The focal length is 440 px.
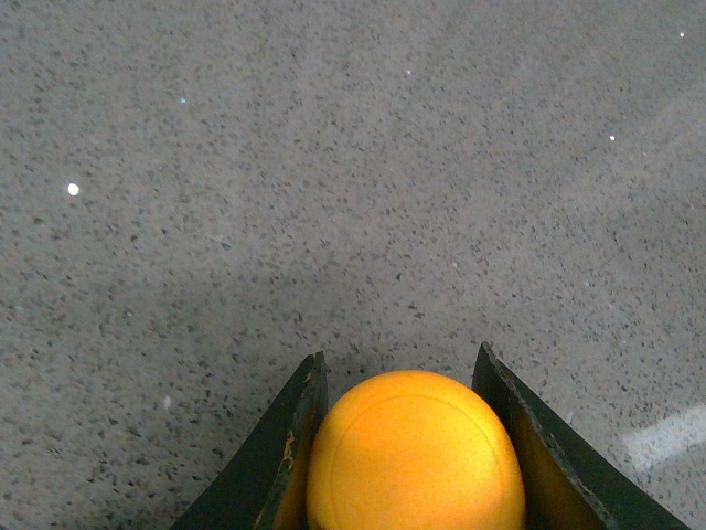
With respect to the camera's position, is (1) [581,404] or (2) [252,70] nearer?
(1) [581,404]

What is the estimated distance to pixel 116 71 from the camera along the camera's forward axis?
0.19 meters

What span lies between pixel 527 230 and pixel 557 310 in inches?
1.66

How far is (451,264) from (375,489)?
133mm

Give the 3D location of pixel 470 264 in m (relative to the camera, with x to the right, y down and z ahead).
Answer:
(0.052, -0.003, 0.195)

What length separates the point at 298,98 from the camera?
21.2cm

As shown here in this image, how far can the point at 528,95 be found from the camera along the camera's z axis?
268 millimetres

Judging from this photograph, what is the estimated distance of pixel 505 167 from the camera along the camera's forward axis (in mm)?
231

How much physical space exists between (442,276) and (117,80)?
0.16m

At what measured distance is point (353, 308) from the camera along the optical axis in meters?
0.17

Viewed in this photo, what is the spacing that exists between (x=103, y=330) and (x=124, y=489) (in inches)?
1.93

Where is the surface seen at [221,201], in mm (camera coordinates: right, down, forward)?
(-52, -28, 175)

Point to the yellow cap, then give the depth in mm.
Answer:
[415,453], 74 mm

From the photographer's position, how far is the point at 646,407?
0.19 m

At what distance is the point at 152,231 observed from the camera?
16.1cm

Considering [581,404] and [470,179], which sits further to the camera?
[470,179]

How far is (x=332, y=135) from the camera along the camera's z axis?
0.21 metres

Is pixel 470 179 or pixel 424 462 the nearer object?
pixel 424 462
